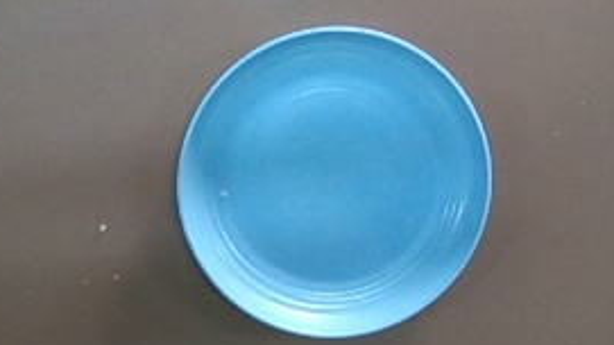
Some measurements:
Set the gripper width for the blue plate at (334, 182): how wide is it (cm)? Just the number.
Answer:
19.6
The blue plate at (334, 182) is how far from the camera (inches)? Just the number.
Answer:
22.3
